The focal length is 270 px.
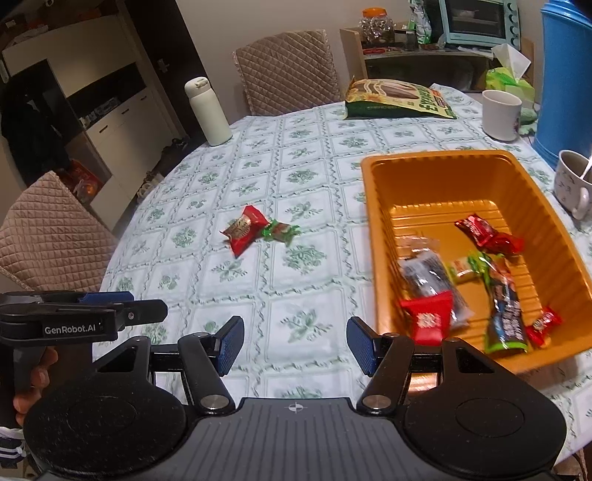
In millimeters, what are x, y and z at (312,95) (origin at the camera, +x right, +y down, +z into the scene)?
(77, -730, 1102)

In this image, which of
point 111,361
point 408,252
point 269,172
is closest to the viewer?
point 111,361

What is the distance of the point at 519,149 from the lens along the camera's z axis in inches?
13.80

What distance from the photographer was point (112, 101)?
1913 millimetres

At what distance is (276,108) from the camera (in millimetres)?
1156

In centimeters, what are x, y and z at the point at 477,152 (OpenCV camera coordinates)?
(23.1, -13.2, 27.7)

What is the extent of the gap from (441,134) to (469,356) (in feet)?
1.649

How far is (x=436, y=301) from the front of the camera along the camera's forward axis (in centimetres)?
21.1

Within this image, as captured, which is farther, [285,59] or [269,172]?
[285,59]

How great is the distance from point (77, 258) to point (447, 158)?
1104mm

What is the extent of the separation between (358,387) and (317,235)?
192 millimetres

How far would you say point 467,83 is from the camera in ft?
3.033

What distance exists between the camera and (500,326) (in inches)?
7.50

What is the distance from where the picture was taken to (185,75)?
239.7 centimetres

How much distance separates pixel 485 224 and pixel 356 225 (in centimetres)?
16.2

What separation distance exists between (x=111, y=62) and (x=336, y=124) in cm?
273.5

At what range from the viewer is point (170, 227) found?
0.456 meters

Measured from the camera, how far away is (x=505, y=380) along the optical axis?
5.3cm

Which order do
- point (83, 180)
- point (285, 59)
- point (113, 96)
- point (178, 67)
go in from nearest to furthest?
point (285, 59)
point (83, 180)
point (113, 96)
point (178, 67)

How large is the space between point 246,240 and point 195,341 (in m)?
0.278

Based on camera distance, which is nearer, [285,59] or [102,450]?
[102,450]

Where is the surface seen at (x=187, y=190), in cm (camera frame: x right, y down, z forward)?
(-22.3, -13.6, 53.1)
